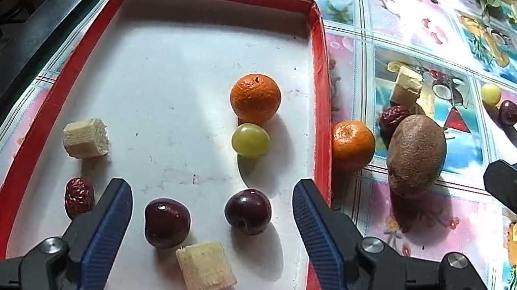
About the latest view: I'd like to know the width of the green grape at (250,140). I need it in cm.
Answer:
2.5cm.
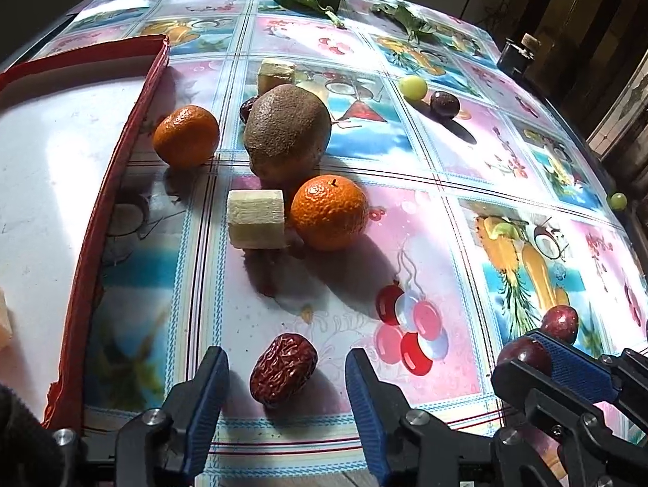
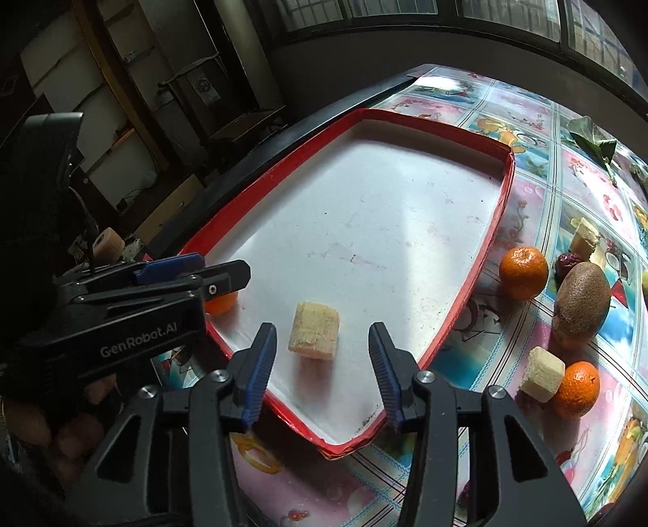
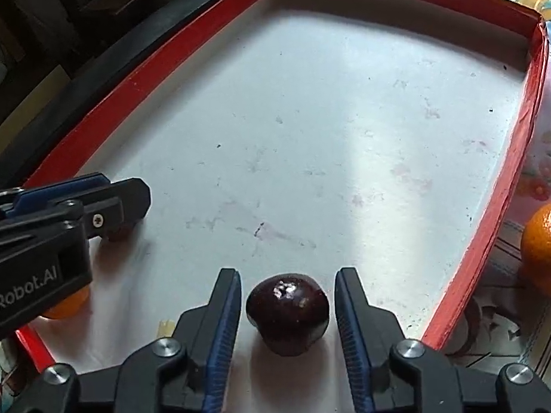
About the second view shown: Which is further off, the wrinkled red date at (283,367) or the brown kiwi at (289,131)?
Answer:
The brown kiwi.
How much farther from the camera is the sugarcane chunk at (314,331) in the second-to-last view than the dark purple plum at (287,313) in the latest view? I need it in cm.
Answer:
2.2cm.
